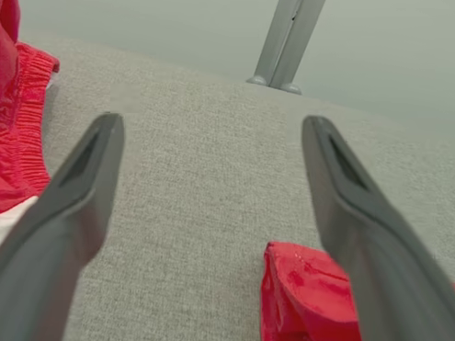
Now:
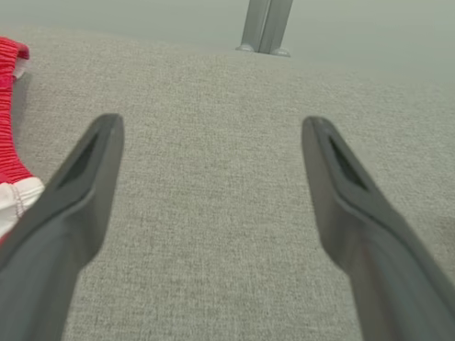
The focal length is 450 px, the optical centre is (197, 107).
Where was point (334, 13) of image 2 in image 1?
[348, 56]
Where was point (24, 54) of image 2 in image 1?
[56, 68]
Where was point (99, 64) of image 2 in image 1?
[123, 84]
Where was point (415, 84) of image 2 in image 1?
[426, 138]
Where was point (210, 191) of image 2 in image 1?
[224, 224]
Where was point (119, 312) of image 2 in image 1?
[130, 336]
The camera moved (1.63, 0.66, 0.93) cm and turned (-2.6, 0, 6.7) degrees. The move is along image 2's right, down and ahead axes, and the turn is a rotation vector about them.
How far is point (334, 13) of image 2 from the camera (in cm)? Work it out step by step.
Match in image 1: (348, 56)
Lens distortion: small
With the camera's turn undone = (348, 56) rotated by (2.6, 0, -6.7) degrees = (341, 18)
Parallax in x = 341 - 334 = 7 px, too small to triangulate
Depth by eye: about 77.8 cm
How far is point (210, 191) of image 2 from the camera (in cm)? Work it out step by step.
Match in image 1: (224, 224)
Lens distortion: small
With the camera's turn undone = (224, 224) rotated by (2.6, 0, -6.7) degrees = (236, 199)
Parallax in x = 236 - 210 = 26 px
Pixels from centre = 236 - 197 = 39 px
Depth = (focal length * move right - pixels from centre * move ahead) / parallax = (450 * 1.63 - 39 * 0.93) / 26 = (733.5 - 36.27) / 26 = 697.23 / 26 = 26.8 cm
